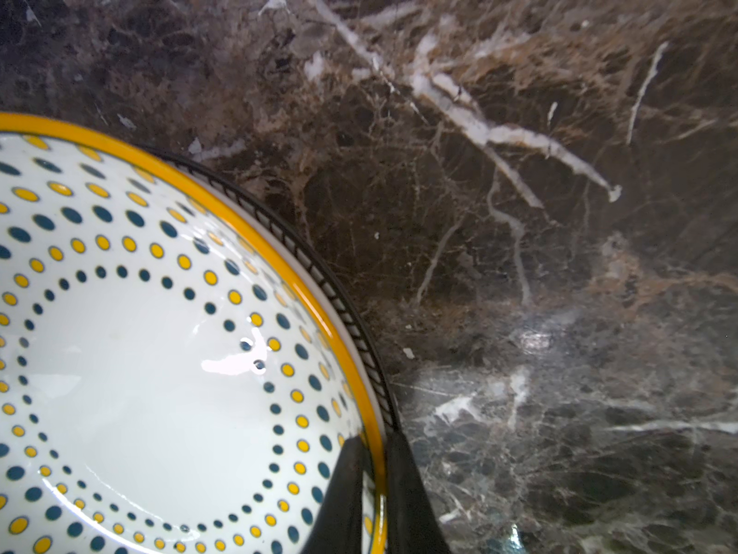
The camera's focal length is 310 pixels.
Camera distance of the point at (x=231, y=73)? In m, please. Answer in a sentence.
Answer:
From where the picture was taken, the point at (x=231, y=73) is about 0.126 metres away.
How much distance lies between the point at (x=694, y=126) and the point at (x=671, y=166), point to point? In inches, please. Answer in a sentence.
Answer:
The point at (x=694, y=126) and the point at (x=671, y=166) sit about 0.5 inches from each other.
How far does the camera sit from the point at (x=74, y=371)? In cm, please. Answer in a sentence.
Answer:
In this image, the depth of the point at (x=74, y=371) is roughly 13.7 centimetres.
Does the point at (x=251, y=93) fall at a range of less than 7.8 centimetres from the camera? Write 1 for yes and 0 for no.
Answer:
0
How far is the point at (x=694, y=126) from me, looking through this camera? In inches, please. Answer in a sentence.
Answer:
The point at (x=694, y=126) lies at roughly 3.8 inches from the camera.
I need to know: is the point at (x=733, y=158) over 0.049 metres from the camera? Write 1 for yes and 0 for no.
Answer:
1
